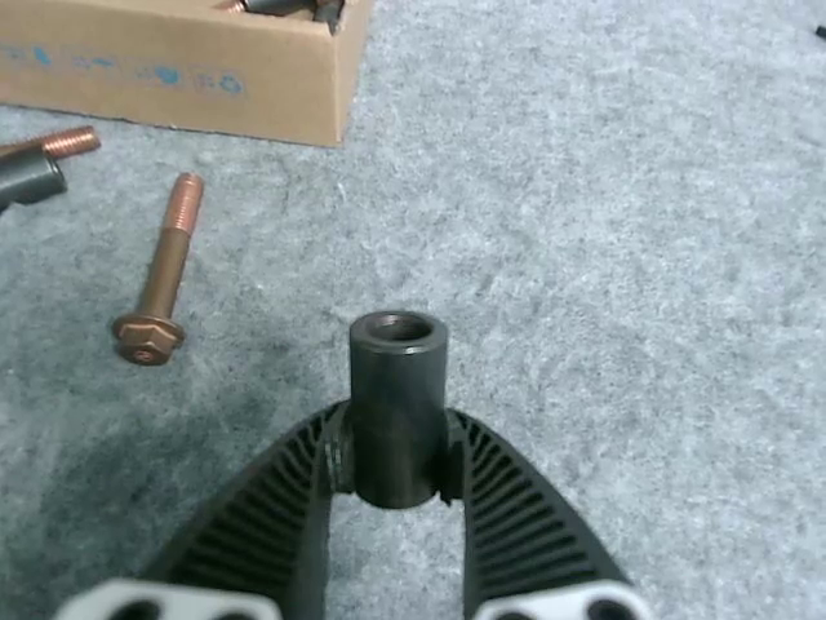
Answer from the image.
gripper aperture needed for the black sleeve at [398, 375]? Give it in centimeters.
approximately 1.8 centimeters
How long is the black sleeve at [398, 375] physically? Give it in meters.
approximately 0.041 meters
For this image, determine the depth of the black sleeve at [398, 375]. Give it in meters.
approximately 0.111 meters
